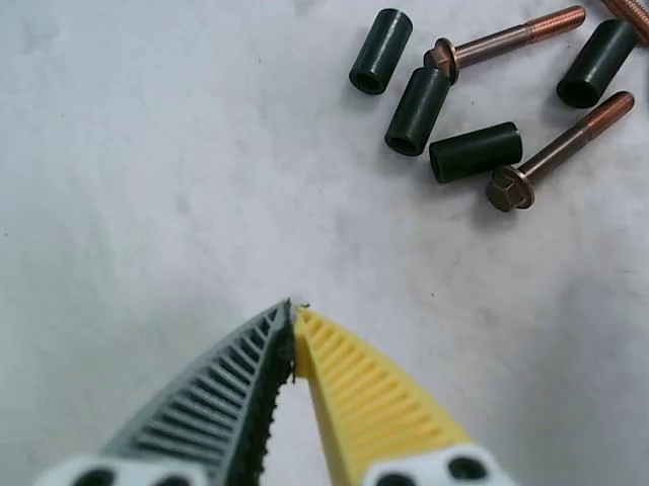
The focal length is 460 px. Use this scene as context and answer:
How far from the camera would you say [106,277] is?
19.1 cm

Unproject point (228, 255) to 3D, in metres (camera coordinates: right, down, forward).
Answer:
(-0.036, 0.008, 0.187)

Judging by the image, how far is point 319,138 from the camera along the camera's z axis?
19.4 centimetres

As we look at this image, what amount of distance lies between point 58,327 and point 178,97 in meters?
0.11

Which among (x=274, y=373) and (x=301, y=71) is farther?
(x=301, y=71)

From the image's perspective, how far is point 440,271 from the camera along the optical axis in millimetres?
177

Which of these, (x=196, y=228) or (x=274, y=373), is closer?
(x=274, y=373)

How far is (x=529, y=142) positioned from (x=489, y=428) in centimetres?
11.1

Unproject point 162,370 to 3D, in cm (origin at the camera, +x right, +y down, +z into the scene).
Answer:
(-6.0, 5.2, 18.0)

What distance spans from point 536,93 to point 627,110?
0.03m

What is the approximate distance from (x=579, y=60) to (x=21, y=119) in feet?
0.79

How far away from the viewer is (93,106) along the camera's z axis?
208 millimetres

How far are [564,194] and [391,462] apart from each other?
14.0 cm

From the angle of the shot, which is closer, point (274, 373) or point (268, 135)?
point (274, 373)

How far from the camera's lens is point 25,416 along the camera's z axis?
0.598 feet

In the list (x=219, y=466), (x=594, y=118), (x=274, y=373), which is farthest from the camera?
(x=594, y=118)

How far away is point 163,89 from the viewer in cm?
20.7

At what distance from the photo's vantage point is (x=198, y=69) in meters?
0.21

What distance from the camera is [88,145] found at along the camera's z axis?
20.5 centimetres

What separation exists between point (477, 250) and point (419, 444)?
0.11 metres

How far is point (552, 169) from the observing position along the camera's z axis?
0.17 metres

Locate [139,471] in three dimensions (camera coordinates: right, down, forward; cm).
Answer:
(-2.8, 3.8, 7.4)

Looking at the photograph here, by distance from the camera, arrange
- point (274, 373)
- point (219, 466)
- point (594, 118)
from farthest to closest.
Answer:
point (594, 118)
point (274, 373)
point (219, 466)
